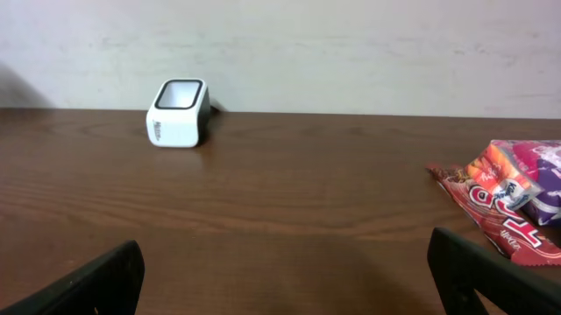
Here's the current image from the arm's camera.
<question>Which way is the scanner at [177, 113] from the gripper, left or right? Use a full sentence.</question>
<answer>To line up with the scanner at [177, 113], the gripper must shift left.</answer>
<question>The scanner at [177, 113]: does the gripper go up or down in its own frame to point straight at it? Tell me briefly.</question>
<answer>You'd move down.</answer>
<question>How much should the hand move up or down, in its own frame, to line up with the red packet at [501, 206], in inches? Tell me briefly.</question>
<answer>It's 4.3 inches down.</answer>
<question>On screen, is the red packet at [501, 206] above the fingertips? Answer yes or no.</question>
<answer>Yes.</answer>
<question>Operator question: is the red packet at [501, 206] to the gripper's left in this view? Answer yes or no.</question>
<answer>No.</answer>
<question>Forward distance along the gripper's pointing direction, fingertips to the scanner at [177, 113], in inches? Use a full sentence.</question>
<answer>Only counting the approach direction, the scanner at [177, 113] is forward of the fingertip plane by 14.5 inches.</answer>
